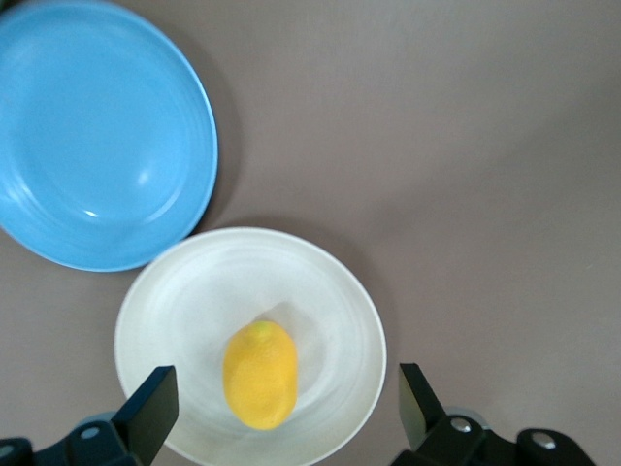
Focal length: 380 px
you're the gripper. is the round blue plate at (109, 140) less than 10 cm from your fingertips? no
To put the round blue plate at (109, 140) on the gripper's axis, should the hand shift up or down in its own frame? It's up in the gripper's frame.
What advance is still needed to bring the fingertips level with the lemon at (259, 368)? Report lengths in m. About 0.105 m along the axis.
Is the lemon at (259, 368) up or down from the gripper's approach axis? Move the gripper down.
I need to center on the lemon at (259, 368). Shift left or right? That's left.
